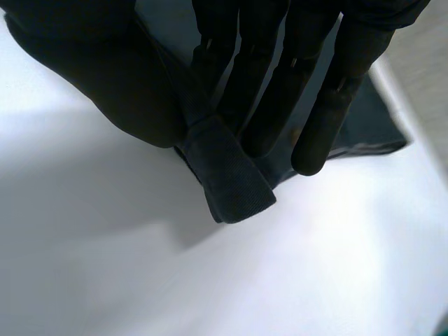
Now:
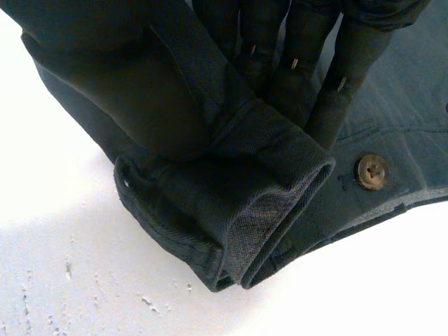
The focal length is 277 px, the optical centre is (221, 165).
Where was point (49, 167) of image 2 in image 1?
out of view
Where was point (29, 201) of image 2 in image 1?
out of view
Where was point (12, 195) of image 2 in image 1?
out of view
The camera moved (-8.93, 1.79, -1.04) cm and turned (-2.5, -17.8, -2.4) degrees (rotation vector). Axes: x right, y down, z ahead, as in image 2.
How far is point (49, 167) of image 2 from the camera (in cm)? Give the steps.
Match in image 1: out of view, so can't triangulate
Depth by eye: about 10.0 cm
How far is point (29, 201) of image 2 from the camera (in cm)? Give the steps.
Match in image 1: out of view, so can't triangulate
Depth by eye: about 9.6 cm
